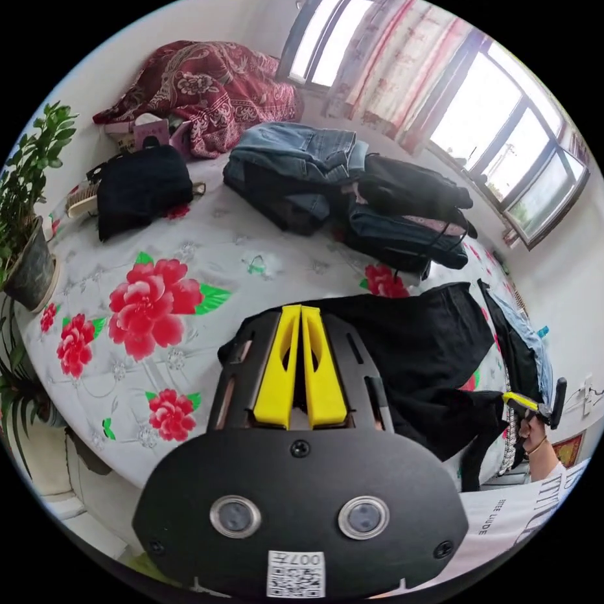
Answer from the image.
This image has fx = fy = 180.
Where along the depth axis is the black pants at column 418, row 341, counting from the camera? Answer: Approximately 15.4 inches
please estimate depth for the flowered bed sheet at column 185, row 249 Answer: Approximately 13.8 inches
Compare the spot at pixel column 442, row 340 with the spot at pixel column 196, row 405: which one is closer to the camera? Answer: The spot at pixel column 196, row 405
